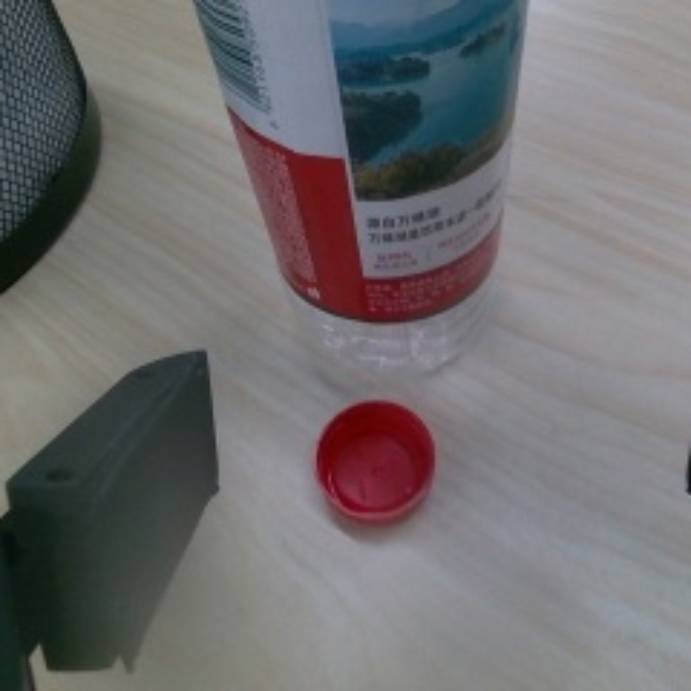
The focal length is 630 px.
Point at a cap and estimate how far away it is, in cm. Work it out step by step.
Position in the image: (372, 462)
Edges: (315, 462), (436, 462)
Size in pixels = 436 - 315 = 121 px
True size ≈ 3.3 cm
Depth = focal length × true size / size in pixels = 630 × 3.3 / 121 = 17.2 cm
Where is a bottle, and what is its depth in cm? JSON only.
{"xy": [378, 159], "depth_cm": 12.3}
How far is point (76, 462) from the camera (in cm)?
6.9
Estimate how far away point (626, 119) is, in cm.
25.2
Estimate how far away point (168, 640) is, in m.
0.158
